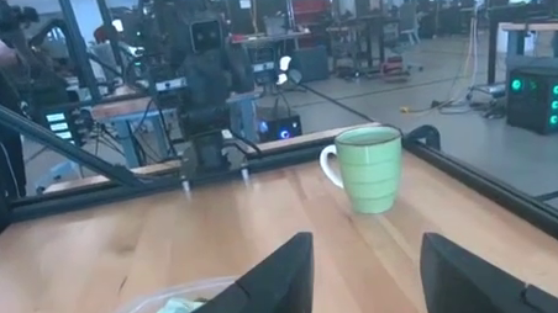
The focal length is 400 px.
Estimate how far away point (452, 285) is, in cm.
8.7
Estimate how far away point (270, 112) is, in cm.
368.5
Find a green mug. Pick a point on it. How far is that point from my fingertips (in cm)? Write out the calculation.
Where the fingertips would meet: at (371, 258), depth: about 10.9 cm
Green mug: at (367, 147), depth: about 50.1 cm
Ahead = object depth - fingertip depth = 50.1 - 10.9 = 39.2 cm
Right of the fingertips: about 3.3 cm
Down from the fingertips: about -7.2 cm
Distance = sqrt(ahead^2 + right^2 + down^2) = sqrt(39.2^2 + 3.3^2 + (-7.2)^2) = 40.0 cm
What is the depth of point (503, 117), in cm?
382.9
